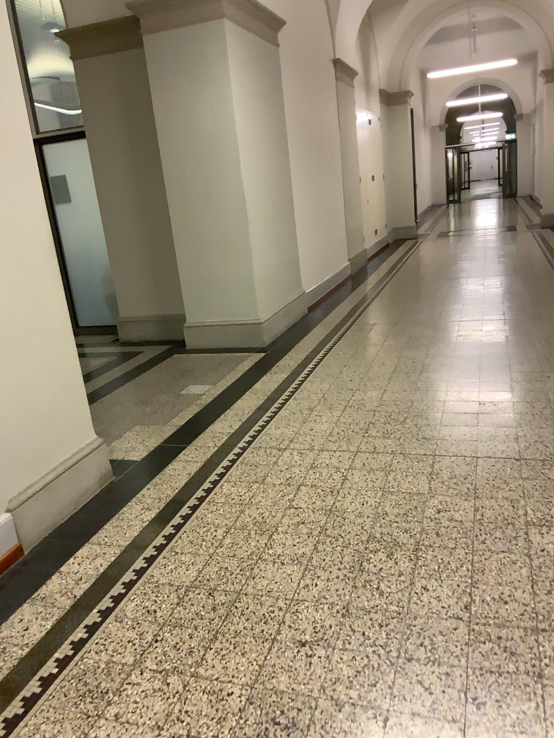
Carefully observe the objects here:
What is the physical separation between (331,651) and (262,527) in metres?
0.79

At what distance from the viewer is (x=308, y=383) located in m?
4.42

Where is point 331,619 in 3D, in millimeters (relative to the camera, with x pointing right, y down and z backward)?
(187, 862, -2041)

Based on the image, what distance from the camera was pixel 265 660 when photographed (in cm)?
190

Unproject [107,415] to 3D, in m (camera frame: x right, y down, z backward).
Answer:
(-1.15, 0.37, -4.16)

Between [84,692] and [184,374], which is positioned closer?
[84,692]

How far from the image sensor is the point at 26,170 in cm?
272

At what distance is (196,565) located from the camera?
2418 mm

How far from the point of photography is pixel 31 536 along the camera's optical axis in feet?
8.83

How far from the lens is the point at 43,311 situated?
9.25 feet

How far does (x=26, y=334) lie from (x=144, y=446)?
113cm

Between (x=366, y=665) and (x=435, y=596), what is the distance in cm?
39

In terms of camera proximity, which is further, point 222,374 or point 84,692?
point 222,374

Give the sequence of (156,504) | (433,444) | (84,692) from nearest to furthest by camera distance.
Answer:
(84,692), (156,504), (433,444)

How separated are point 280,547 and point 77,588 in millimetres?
793

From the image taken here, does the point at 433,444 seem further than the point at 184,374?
No

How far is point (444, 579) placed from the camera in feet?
7.13

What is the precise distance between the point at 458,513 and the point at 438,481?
294mm

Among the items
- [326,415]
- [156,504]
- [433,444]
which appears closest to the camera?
[156,504]

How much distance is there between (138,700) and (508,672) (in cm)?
108

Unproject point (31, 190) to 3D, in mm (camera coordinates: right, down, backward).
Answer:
(-1085, -760, -2729)

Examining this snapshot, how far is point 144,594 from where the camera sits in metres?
2.27

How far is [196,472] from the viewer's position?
127 inches
